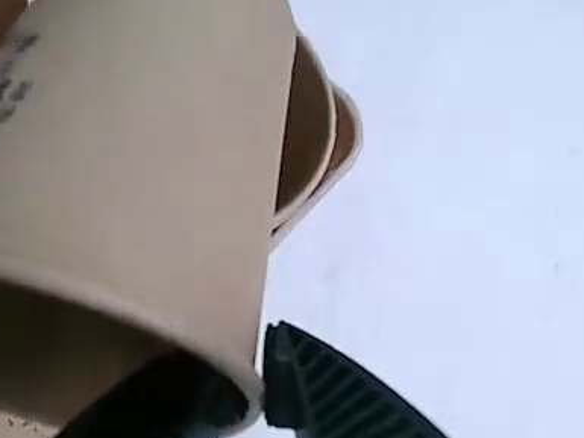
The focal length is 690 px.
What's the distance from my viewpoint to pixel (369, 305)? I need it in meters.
0.36m
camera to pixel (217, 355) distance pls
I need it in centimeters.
11cm
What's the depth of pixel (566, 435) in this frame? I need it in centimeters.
37cm
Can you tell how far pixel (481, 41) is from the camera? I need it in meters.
0.44m
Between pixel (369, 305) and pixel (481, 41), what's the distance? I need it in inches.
8in
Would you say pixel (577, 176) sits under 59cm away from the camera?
yes
